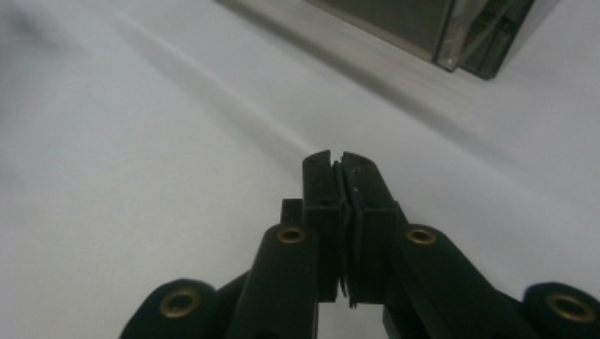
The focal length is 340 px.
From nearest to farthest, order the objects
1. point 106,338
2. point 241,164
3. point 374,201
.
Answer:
point 374,201
point 106,338
point 241,164

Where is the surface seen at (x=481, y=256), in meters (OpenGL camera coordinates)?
(0.079, -0.038, -0.148)

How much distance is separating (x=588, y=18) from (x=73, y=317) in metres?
0.325

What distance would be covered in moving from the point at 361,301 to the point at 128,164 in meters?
0.157

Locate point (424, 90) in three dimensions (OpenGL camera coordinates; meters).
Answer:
(0.071, 0.045, -0.193)

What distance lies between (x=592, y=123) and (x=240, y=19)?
0.219 metres

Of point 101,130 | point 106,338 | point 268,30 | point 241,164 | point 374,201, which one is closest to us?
point 374,201

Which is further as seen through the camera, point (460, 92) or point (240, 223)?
point (460, 92)

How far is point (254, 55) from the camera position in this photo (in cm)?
22.0

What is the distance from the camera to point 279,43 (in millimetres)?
223

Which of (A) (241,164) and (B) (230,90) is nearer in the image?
(A) (241,164)

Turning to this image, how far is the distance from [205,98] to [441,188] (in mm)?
142

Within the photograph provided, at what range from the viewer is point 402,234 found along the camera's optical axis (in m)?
0.074

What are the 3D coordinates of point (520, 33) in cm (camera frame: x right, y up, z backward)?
(11.0, 6.7, -16.7)

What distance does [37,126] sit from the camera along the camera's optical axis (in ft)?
0.685

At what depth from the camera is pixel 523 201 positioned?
6.20 inches

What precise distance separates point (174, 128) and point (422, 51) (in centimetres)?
14.3

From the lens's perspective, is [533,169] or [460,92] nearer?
[533,169]

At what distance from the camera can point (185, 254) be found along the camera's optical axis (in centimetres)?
16.2

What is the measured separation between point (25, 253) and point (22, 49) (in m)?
0.162

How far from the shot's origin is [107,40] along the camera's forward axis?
24.2 cm

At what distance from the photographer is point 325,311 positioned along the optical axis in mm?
142

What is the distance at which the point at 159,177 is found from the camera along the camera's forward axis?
0.183 meters
